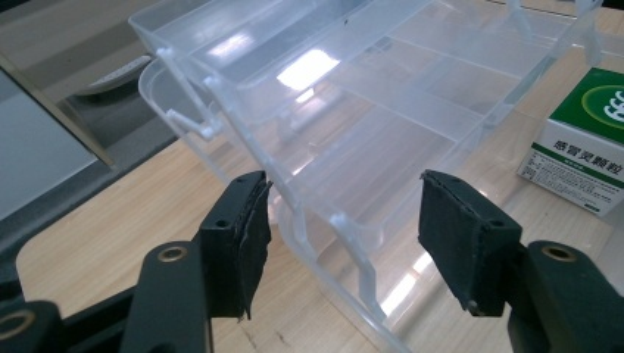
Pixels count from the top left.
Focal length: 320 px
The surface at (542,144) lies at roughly 11 inches from the camera.
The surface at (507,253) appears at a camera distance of 3 inches.
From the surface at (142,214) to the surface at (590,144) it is 17 inches.
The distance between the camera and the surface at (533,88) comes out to 15 inches.
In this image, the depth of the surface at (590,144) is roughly 10 inches.
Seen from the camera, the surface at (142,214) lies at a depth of 15 inches.
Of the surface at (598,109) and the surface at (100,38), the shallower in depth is the surface at (598,109).
